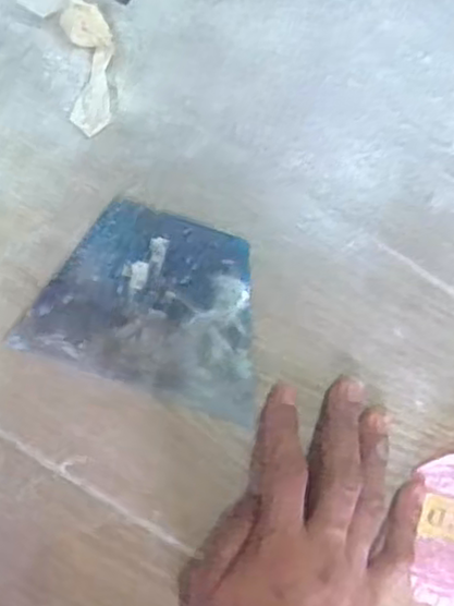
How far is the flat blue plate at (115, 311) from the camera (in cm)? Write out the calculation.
Opposite edges: (8, 331), (253, 415)
Actual size ≈ 14.5 cm
Size in the image = √((253 - 8)² + (415 - 331)²) = 259 px
Focal length ≈ 770 px
Distance = focal length × actual size / size in the image = 770 × 14.5 / 259 = 43.1 cm
